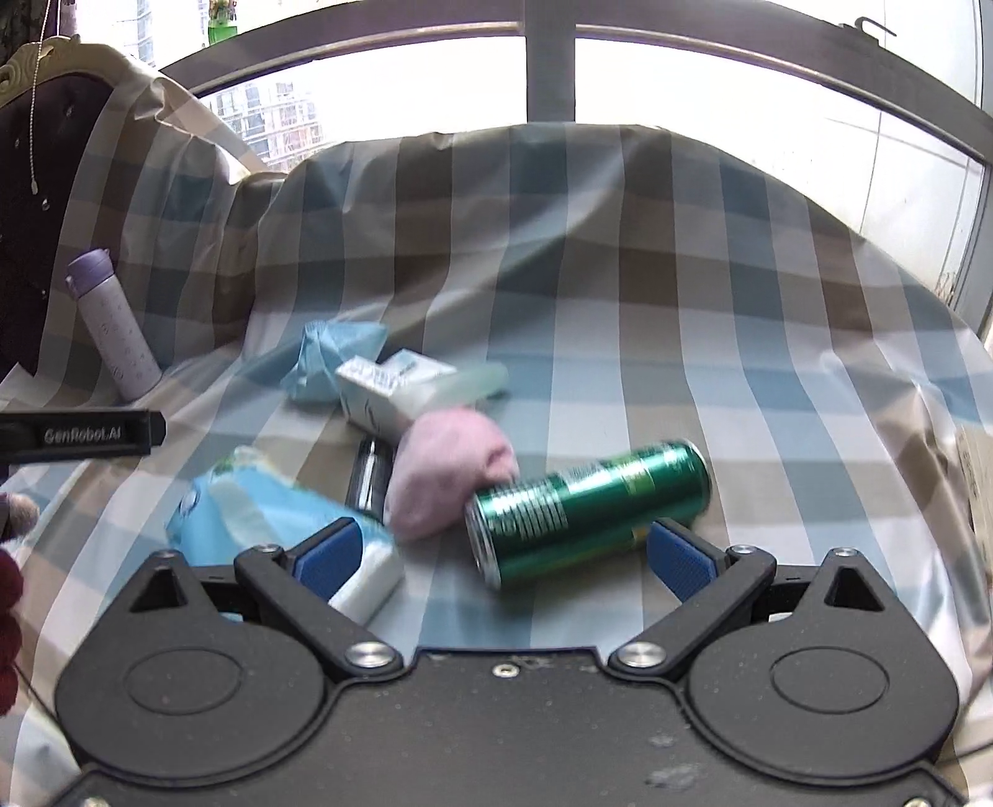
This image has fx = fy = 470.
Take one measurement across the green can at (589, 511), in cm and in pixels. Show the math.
True span ≈ 5.2 cm
Endpoints: (576, 467), (603, 554)
Apparent span = √((603 − 576)² + (554 − 467)²) = 91 px
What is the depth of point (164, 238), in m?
0.438
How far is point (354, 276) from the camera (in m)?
0.480
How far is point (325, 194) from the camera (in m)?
0.462
